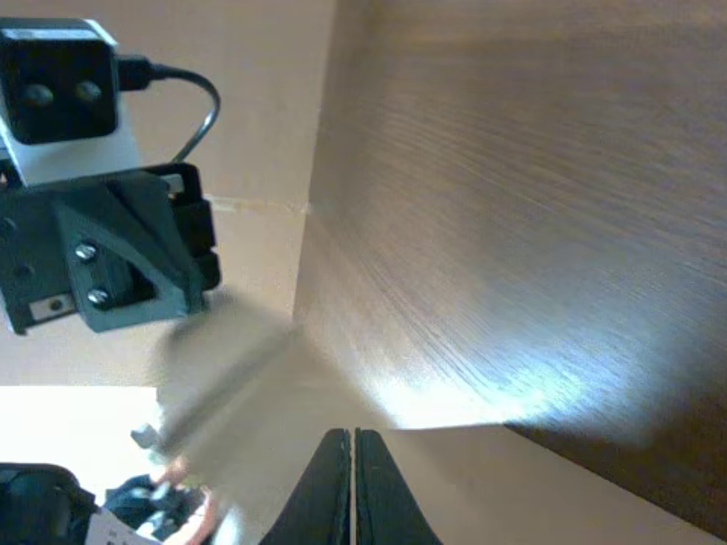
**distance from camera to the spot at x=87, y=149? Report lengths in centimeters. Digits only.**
21.3

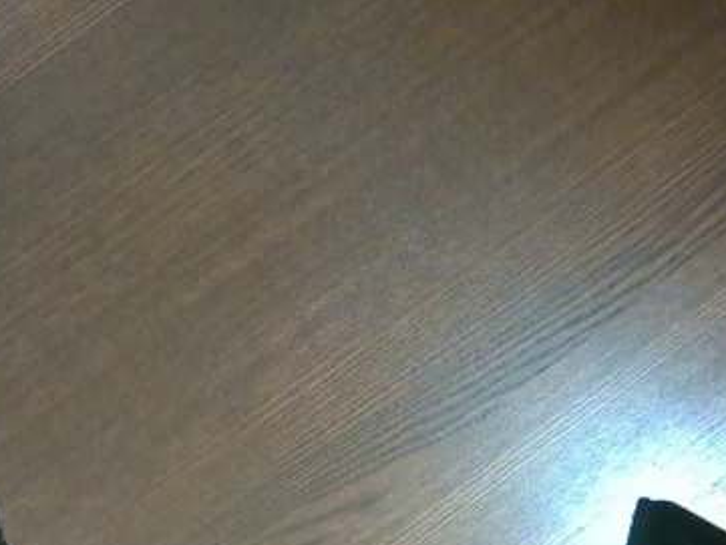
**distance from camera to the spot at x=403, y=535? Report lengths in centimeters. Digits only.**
32.6

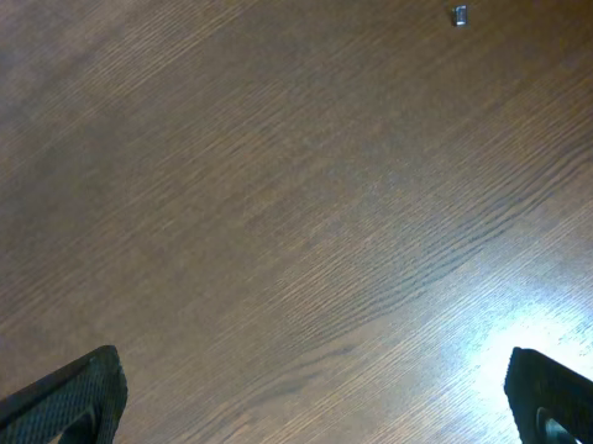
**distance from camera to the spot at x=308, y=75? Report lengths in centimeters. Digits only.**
33.2

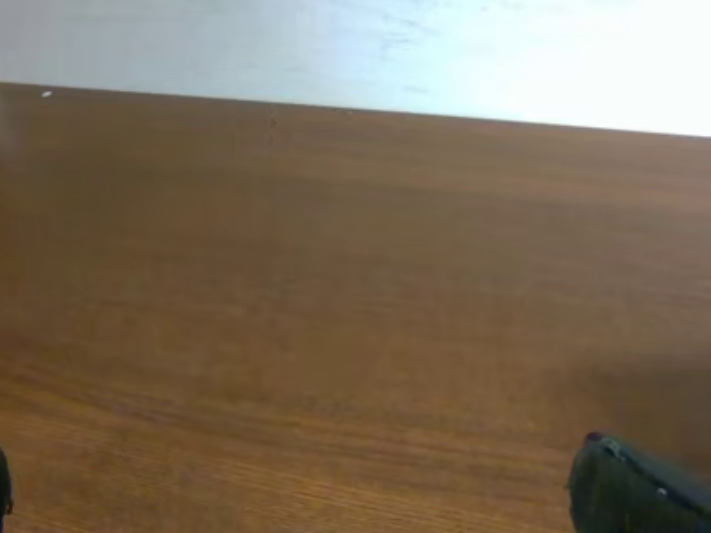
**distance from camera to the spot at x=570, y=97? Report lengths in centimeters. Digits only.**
57.4

